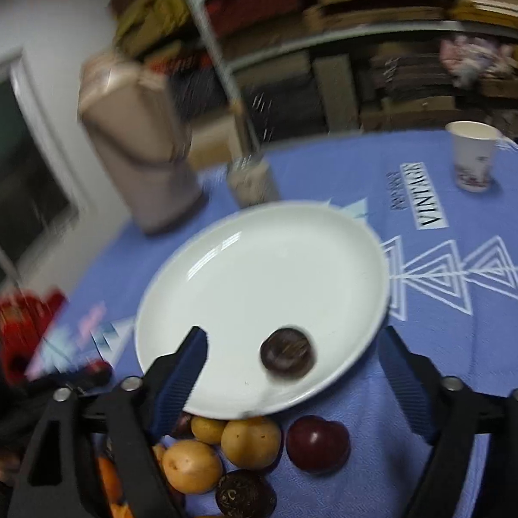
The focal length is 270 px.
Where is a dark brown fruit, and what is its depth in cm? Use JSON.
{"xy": [288, 351], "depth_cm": 17.7}
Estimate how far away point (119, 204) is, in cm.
126.2
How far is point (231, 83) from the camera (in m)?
1.113
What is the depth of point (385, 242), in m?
0.265
